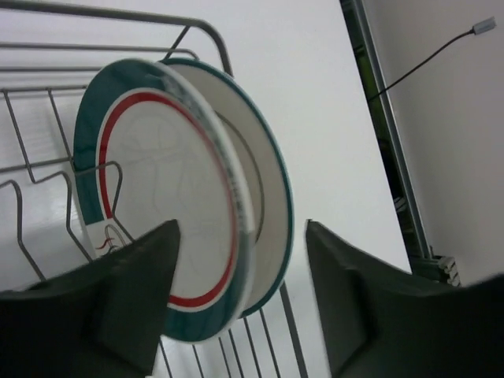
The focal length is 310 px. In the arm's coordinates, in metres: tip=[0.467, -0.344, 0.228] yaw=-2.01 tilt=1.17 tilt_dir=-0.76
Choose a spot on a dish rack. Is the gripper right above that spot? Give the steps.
Dish rack: at (28, 163)
Spot straight below the gripper: (211, 230)
Error right in the image: about -0.086 m
Error up in the image: about 0.061 m
Image right, in the arm's axes = (cos(yaw), sin(yaw)) = (cos(-2.01), sin(-2.01)) = (-0.425, -0.905)
Image up, in the arm's axes = (-sin(yaw), cos(yaw)) = (0.905, -0.425)
Move = error right * image right + error up * image up = -0.086 * (-0.425, -0.905) + 0.061 * (0.905, -0.425) = (0.092, 0.052) m
Target = tip + move = (0.467, -0.344) + (0.092, 0.052) = (0.559, -0.292) m
Distance to move = sqrt(0.092^2 + 0.052^2) = 0.106 m
Lined up (within 0.02 m)? 0.106 >= 0.02, so no
